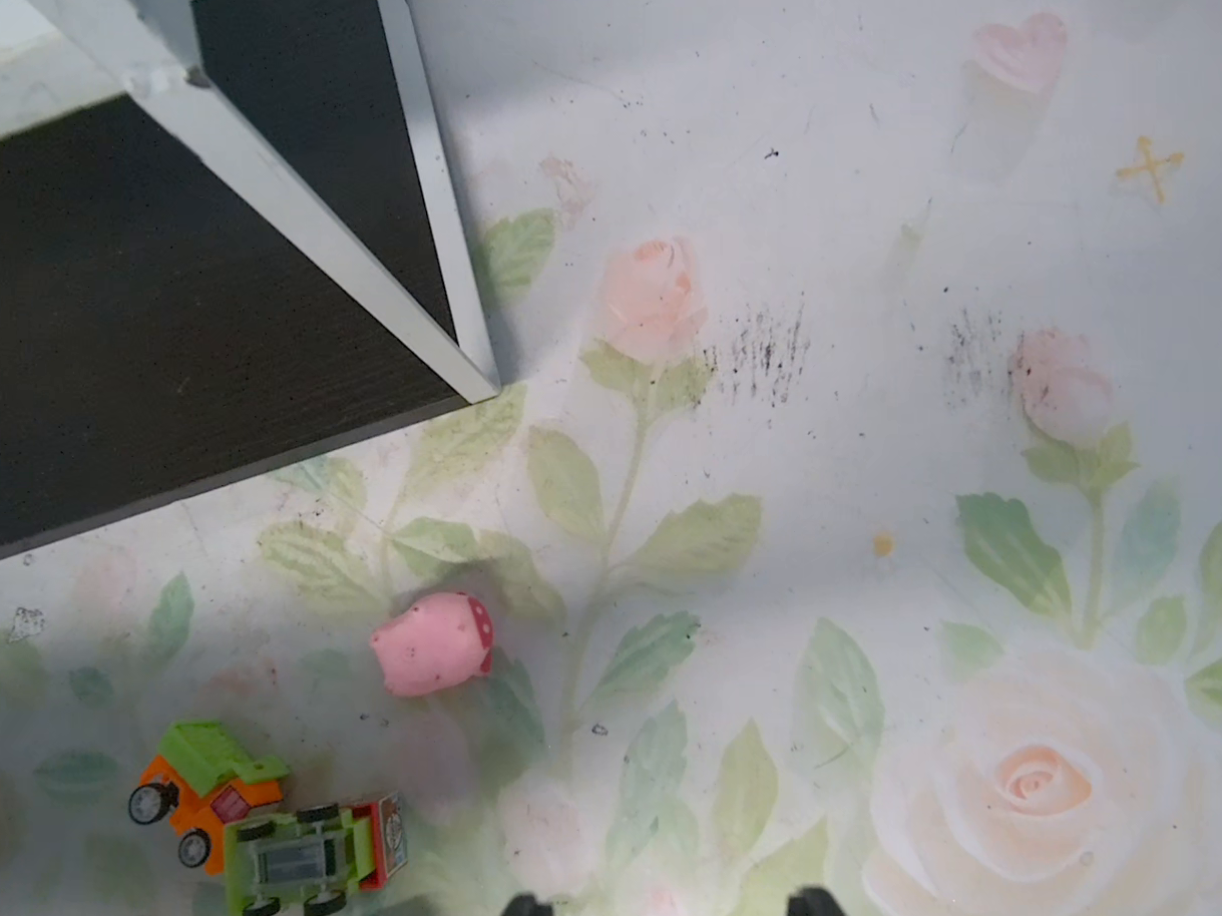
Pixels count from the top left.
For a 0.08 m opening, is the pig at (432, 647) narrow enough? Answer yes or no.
Yes
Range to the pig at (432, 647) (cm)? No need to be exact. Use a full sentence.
In this image, the depth of the pig at (432, 647) is roughly 24 cm.
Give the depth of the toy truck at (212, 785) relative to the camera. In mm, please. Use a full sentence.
The z-distance from the camera to the toy truck at (212, 785) is 242 mm.
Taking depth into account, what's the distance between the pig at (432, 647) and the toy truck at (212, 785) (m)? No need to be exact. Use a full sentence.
As the crow flies, the pig at (432, 647) to the toy truck at (212, 785) is 0.09 m.
